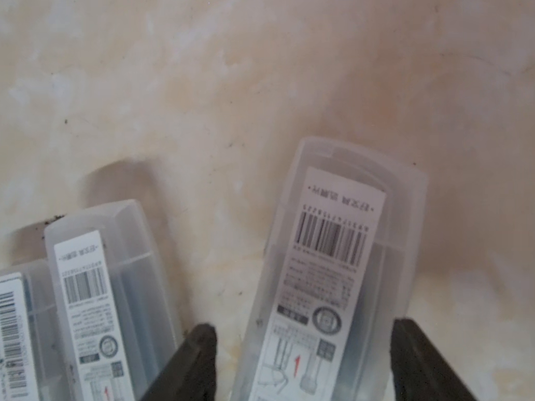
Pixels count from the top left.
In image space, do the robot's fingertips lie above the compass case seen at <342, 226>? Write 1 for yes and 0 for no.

0.

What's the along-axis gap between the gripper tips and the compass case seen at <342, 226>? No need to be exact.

Roughly 2 centimetres.

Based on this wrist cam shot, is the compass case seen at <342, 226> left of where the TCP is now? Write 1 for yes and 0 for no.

0

